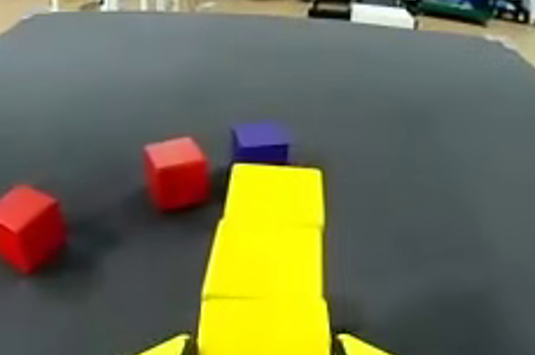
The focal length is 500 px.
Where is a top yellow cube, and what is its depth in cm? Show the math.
Pixel: (269, 192)
Endpoints: (231, 193), (324, 199)
Span in the image = sqrt((324 - 231)^2 + (199 - 193)^2) = 93 px
Actual span ≈ 2.9 cm
Depth = focal length * actual span / span in the image = 500 * 2.9 / 93 = 15.6 cm
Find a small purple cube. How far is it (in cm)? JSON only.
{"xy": [258, 143], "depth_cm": 29.9}
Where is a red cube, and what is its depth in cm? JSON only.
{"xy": [24, 220], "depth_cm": 22.2}
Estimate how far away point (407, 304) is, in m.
0.234
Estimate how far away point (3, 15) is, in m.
3.209
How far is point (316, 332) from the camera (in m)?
0.107
